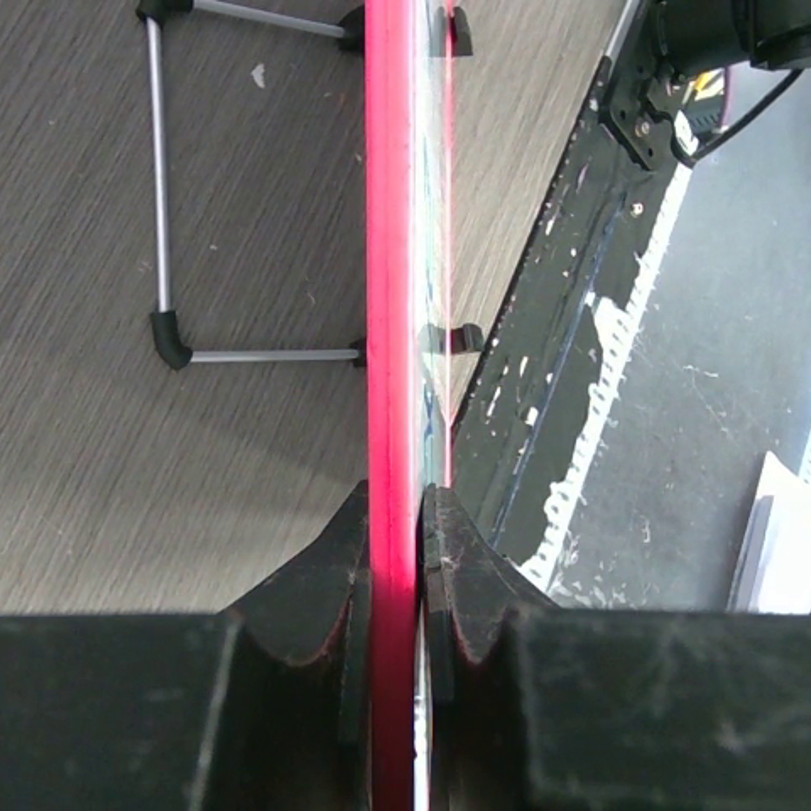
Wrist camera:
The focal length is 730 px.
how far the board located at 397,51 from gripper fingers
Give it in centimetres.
8.7 centimetres
